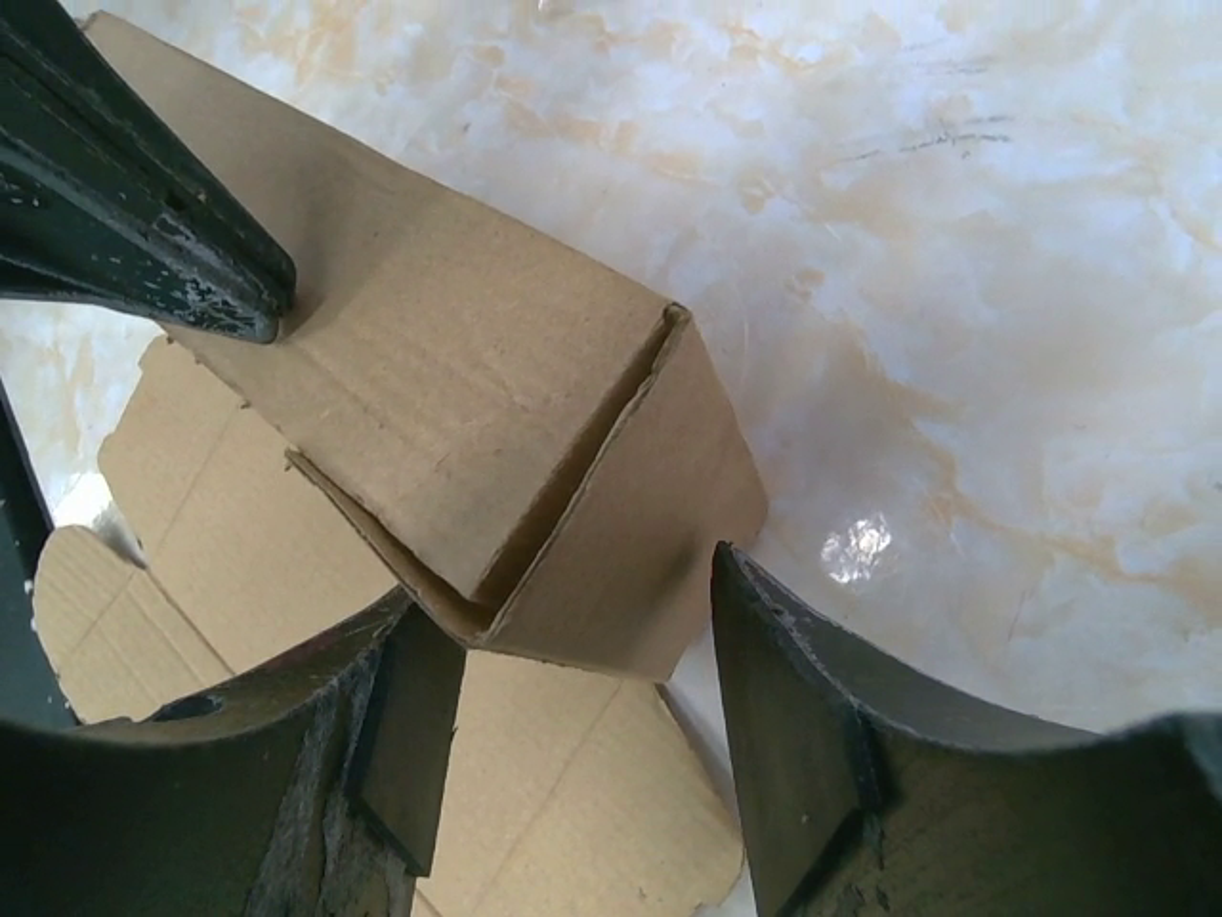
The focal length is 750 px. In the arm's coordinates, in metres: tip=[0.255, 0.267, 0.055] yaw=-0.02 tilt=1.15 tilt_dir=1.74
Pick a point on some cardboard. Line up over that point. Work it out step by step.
Cardboard: at (510, 415)
Spot straight below the gripper: (592, 566)
Gap right in the picture ≈ 0.010 m, after correcting for the viewing angle (in raw pixels, the point is left of the landing spot)
Gap up in the picture ≈ 0.015 m
Picture right, in the arm's axes = (cos(yaw), sin(yaw)) = (cos(-0.02), sin(-0.02)) = (1.000, -0.020)
Picture up, in the arm's axes = (-sin(yaw), cos(yaw)) = (0.020, 1.000)
Move = gap right · picture right + gap up · picture up = 0.010 · (1.000, -0.020) + 0.015 · (0.020, 1.000) = (0.010, 0.015) m
Target = tip + move = (0.255, 0.267) + (0.010, 0.015) = (0.265, 0.282) m
Length of the move = √(0.010² + 0.015²) = 0.018 m
Lined up before the move (within 0.02 m)? 0.018 < 0.02, so yes
